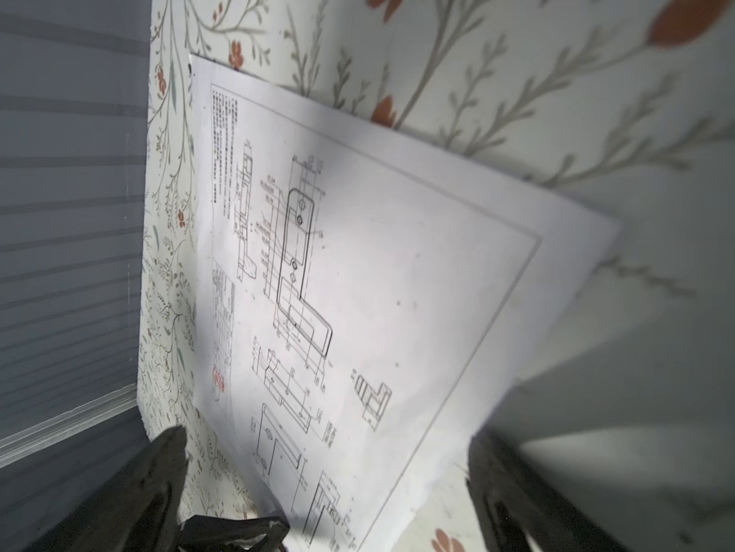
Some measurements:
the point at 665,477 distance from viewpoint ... 3 inches
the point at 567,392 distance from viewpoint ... 3 inches
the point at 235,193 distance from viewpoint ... 6 inches
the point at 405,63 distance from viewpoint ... 3 inches
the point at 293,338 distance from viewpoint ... 6 inches
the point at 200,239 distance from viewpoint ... 8 inches
